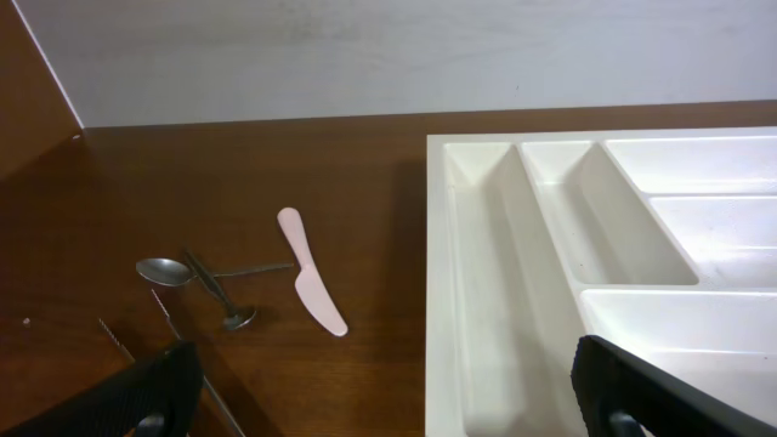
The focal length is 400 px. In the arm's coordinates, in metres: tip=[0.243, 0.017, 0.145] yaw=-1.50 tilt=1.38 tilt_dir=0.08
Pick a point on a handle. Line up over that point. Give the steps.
Handle: pixel (289, 219)
Going straight down, the gripper lands: below the image
Offset right in the image ≈ -0.111 m
Offset up in the image ≈ 0.266 m
Image right, in the arm's axes = (cos(yaw), sin(yaw)) = (cos(-1.50), sin(-1.50)) = (0.071, -0.997)
Image up, in the arm's axes = (-sin(yaw), cos(yaw)) = (0.997, 0.071)
Move = offset right × image right + offset up × image up = -0.111 × (0.071, -0.997) + 0.266 × (0.997, 0.071) = (0.257, 0.130) m
Goal = tip + move = (0.243, 0.017) + (0.257, 0.130) = (0.500, 0.147) m
Length of the move = √(0.257² + 0.130²) = 0.288 m
Lined up already (within 0.02 m)? 0.288 ≥ 0.02, so no
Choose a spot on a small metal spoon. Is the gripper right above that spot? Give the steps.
Small metal spoon: pixel (163, 271)
Going straight down, the gripper lands: below the image
Offset right in the image ≈ -0.211 m
Offset up in the image ≈ 0.194 m
Image right, in the arm's axes = (cos(yaw), sin(yaw)) = (cos(-1.50), sin(-1.50)) = (0.071, -0.997)
Image up, in the arm's axes = (-sin(yaw), cos(yaw)) = (0.997, 0.071)
Move = offset right × image right + offset up × image up = -0.211 × (0.071, -0.997) + 0.194 × (0.997, 0.071) = (0.178, 0.224) m
Goal = tip + move = (0.243, 0.017) + (0.178, 0.224) = (0.421, 0.241) m
Length of the move = √(0.178² + 0.224²) = 0.286 m
Lined up (within 0.02 m)? 0.286 ≥ 0.02, so no
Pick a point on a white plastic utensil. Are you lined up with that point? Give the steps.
White plastic utensil: pixel (311, 290)
Going straight down, the gripper lands: below the image
Offset right in the image ≈ -0.073 m
Offset up in the image ≈ 0.167 m
Image right, in the arm's axes = (cos(yaw), sin(yaw)) = (cos(-1.50), sin(-1.50)) = (0.071, -0.997)
Image up, in the arm's axes = (-sin(yaw), cos(yaw)) = (0.997, 0.071)
Move = offset right × image right + offset up × image up = -0.073 × (0.071, -0.997) + 0.167 × (0.997, 0.071) = (0.161, 0.085) m
Goal = tip + move = (0.243, 0.017) + (0.161, 0.085) = (0.404, 0.102) m
Length of the move = √(0.161² + 0.085²) = 0.182 m
Lined up (within 0.02 m)? 0.182 ≥ 0.02, so no
